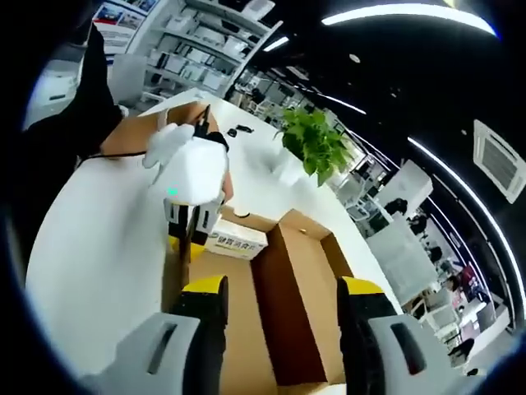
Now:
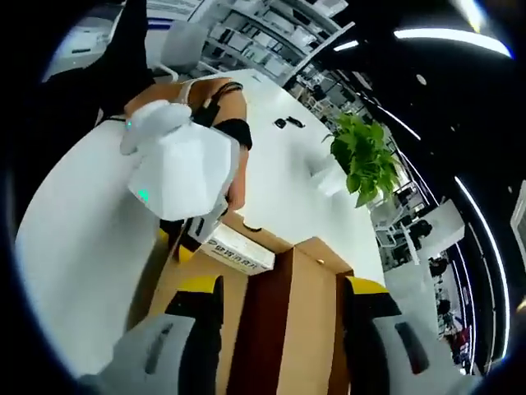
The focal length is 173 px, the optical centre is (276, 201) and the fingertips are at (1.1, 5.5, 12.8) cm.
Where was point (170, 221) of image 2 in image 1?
[178, 225]
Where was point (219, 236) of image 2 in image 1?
[218, 228]
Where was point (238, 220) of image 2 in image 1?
[230, 211]
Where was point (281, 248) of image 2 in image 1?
[269, 227]
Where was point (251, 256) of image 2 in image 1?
[248, 238]
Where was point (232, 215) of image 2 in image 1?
[225, 207]
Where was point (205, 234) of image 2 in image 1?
[211, 224]
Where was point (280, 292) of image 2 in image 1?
[281, 261]
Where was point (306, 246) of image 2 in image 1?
[287, 219]
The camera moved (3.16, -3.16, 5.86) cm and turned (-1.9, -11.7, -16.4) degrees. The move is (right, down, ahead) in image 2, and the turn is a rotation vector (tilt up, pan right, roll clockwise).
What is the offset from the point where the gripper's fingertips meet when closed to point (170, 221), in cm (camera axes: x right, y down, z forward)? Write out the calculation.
Same point in image 1: (178, 225)
Lens distortion: large, but it mostly cancels out here
With the camera's turn undone = (178, 225) rotated by (1.9, 11.7, 16.4) degrees = (218, 196)
Parallax in x = 218 - 170 = 48 px
Pixels from centre = 218 - 276 = -58 px
Depth = (focal length * move right - pixels from centre * move ahead) / parallax = (173 * 3.16 - (-58) * 5.86) / 48 = (546.68 - (-339.88)) / 48 = 886.56 / 48 = 18.5 cm
Right of the camera ≈ -13.1 cm
Down from the camera ≈ 2.5 cm
Offset = (right, down, depth) - fingertips = (-13.1, 2.5, 18.5) - (1.1, 5.5, 12.8) = (-14.2, -3.0, 5.7) cm
If I closed now, would that point be between the fingertips? no
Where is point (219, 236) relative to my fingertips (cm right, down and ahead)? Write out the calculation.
Same point in image 1: (218, 228)
Lens distortion: small
With the camera's turn undone = (218, 228) rotated by (1.9, 11.7, 16.4) degrees = (251, 209)
Parallax in x = 251 - 219 = 32 px
Pixels from centre = 251 - 276 = -25 px
Depth = (focal length * move right - pixels from centre * move ahead) / parallax = (173 * 3.16 - (-25) * 5.86) / 32 = (546.68 - (-146.5)) / 32 = 693.18 / 32 = 21.7 cm
Right of the camera ≈ -7.6 cm
Down from the camera ≈ 4.7 cm
Offset = (right, down, depth) - fingertips = (-7.6, 4.7, 21.7) - (1.1, 5.5, 12.8) = (-8.7, -0.8, 8.9) cm
If I closed now, would that point be between the fingertips? no
